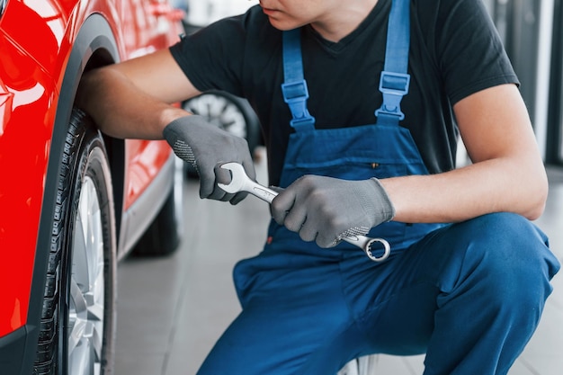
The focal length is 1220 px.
How far off is the overall strap buckle at (298, 102) from whoever took this picture?
Answer:
~5.5 ft.
How far off is the gray work glove at (332, 208) from whoever took this picture?
Answer:
~4.7 ft.
How far off is the wrench at (271, 195) from whoever took this picture?
Answer:
~4.9 ft.
How far off is the point at (117, 70) from whoever took this picture?
Answer:
~5.6 ft.
How far off is the point at (406, 93) from whoever took this picture?
Answer:
~5.4 ft.
